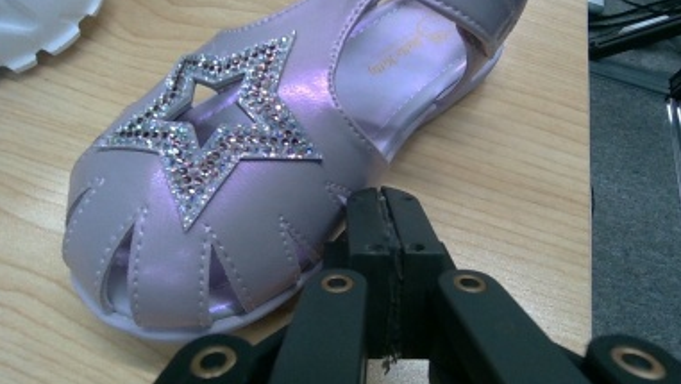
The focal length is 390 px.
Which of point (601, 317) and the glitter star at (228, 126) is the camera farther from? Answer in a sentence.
Between point (601, 317) and the glitter star at (228, 126), the greater distance from the camera belongs to point (601, 317).
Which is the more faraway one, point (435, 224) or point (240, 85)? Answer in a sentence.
Looking at point (435, 224) and point (240, 85), the one further back is point (435, 224).
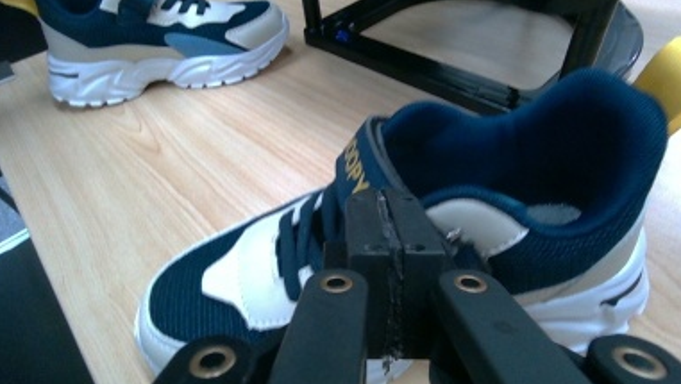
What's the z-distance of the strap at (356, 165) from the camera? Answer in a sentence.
The range from the camera to the strap at (356, 165) is 118 millimeters.
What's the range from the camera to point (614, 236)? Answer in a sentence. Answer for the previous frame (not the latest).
Looking through the camera, point (614, 236) is about 816 millimeters away.
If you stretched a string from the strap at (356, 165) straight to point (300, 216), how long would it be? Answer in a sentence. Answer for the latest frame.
The direct distance between the strap at (356, 165) and point (300, 216) works out to 45 millimeters.
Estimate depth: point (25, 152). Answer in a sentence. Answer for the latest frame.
From the lens, point (25, 152) is about 323 millimeters away.
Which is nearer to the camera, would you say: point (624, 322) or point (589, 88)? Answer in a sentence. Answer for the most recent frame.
Measured from the camera, the closer of point (624, 322) and point (589, 88) is point (589, 88).
